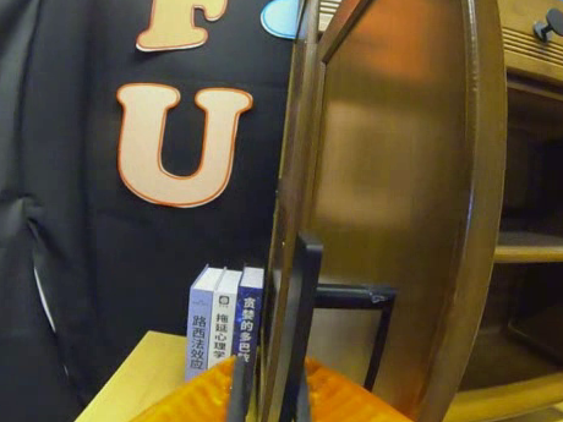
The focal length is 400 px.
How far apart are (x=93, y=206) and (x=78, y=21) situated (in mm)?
195

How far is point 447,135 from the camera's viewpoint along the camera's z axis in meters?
0.08

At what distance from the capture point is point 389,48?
107 mm

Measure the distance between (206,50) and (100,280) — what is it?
0.825 ft

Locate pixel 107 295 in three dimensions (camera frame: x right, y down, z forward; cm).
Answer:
(-16.0, 9.3, 33.2)

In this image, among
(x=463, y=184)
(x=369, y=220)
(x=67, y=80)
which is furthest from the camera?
(x=67, y=80)

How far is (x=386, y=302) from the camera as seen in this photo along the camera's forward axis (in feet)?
0.33

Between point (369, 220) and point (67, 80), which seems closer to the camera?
point (369, 220)

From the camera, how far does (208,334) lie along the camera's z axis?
188 millimetres

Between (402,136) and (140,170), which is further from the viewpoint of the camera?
(140,170)

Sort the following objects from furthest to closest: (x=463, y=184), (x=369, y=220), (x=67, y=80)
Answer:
(x=67, y=80), (x=369, y=220), (x=463, y=184)

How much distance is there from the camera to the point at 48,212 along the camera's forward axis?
1.032 ft

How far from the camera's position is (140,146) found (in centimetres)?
30.6

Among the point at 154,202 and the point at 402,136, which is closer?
the point at 402,136

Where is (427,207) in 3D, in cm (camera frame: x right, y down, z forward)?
(3.5, 0.0, 8.8)

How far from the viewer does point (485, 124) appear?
0.07 m

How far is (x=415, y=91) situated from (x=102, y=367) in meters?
0.40

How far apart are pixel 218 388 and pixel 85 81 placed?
0.31 metres

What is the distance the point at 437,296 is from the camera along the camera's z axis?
0.266ft

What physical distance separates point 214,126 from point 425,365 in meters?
0.27

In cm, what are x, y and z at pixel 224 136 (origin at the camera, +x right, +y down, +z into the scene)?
(-4.6, -6.7, 30.5)

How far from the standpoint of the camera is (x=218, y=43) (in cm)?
29.4
